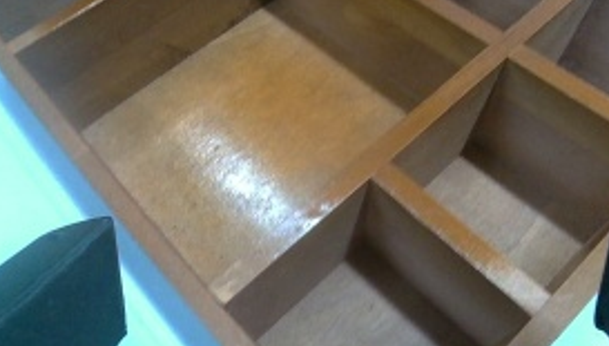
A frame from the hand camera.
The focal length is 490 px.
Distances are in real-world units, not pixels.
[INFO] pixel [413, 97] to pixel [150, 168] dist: 12 centimetres
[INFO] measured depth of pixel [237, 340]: 12 centimetres
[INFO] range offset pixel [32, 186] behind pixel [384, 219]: 6 centimetres
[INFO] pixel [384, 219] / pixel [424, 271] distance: 2 centimetres
